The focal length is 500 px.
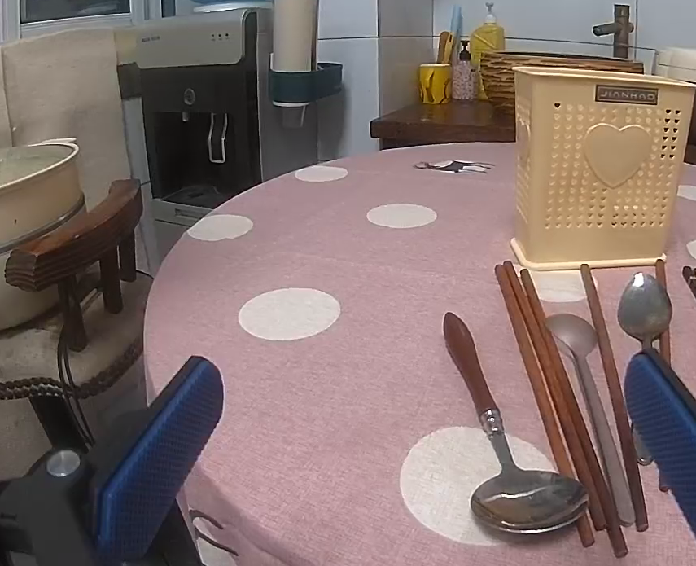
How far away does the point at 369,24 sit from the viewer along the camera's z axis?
1.001m

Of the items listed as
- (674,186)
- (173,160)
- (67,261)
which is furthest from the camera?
(173,160)

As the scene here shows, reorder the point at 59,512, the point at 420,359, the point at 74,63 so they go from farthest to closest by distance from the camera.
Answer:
1. the point at 74,63
2. the point at 420,359
3. the point at 59,512

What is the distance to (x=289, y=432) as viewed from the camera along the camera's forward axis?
24.3cm

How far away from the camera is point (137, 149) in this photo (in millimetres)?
1066

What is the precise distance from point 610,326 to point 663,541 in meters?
0.172

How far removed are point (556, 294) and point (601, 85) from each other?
0.156 meters

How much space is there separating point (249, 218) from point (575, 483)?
1.380ft

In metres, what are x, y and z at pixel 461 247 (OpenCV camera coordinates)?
(0.098, -0.030, 0.424)

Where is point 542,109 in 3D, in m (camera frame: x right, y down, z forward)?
(0.135, -0.121, 0.316)

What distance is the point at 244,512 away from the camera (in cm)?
19.9

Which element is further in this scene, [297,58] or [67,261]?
[297,58]

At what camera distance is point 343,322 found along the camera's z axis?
1.091ft

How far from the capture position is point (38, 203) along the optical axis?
48.5 cm

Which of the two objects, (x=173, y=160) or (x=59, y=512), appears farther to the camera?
(x=173, y=160)

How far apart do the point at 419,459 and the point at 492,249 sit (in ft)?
0.797

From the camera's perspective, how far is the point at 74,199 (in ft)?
1.847

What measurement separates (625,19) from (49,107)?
1.358 meters

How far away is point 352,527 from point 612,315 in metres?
0.227

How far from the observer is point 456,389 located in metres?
0.263

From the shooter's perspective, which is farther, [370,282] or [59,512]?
[370,282]

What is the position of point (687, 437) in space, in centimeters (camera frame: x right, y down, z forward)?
(5.9, 3.1, 7.2)

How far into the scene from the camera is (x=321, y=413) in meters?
0.256
